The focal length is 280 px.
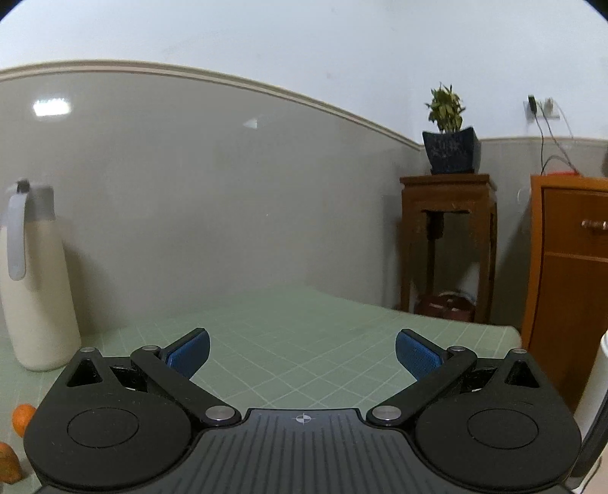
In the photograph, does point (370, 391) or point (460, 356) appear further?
point (370, 391)

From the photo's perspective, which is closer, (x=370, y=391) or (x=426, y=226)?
(x=370, y=391)

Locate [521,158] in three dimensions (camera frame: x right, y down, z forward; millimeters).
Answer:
(936, -443, 883)

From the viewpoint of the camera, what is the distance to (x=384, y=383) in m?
0.29

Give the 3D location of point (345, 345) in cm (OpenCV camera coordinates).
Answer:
(6.3, 12.1, 40.2)

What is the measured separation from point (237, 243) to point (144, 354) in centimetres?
56.4

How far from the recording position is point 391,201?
1.04 meters

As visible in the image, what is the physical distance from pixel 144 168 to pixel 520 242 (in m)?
1.32

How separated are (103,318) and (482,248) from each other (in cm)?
102.0

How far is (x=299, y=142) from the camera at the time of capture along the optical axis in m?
0.73

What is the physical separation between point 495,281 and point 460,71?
3.412 feet

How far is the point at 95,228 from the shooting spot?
1.395 feet

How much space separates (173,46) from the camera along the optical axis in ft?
1.56

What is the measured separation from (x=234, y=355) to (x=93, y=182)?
40.9 centimetres

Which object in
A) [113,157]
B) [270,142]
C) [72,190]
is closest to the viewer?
[72,190]

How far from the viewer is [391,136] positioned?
40.53 inches

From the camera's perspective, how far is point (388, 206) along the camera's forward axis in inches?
40.37

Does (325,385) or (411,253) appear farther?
(411,253)

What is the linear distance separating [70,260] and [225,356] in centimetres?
34.7

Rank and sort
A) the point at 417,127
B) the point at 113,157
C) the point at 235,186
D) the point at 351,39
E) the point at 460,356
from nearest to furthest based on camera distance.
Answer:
the point at 460,356 → the point at 113,157 → the point at 235,186 → the point at 351,39 → the point at 417,127

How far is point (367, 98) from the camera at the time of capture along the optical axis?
936mm

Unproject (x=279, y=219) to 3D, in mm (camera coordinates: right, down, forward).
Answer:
(-57, -108, 705)

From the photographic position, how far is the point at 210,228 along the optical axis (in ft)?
1.93
